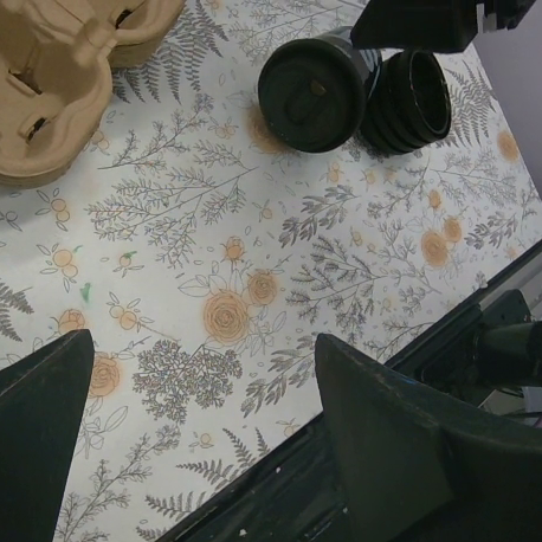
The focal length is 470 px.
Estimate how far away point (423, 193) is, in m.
0.487
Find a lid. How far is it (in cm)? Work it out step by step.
Pixel: (311, 94)
Endpoints: (300, 40), (323, 152)
Span in pixels = sqrt((323 - 300)**2 + (152 - 40)**2) = 114 px
Real span ~ 8.6 cm
Depth = focal length * real span / span in pixels = 470 * 8.6 / 114 = 35.5 cm
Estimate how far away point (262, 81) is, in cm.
37.5
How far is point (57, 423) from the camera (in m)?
0.117
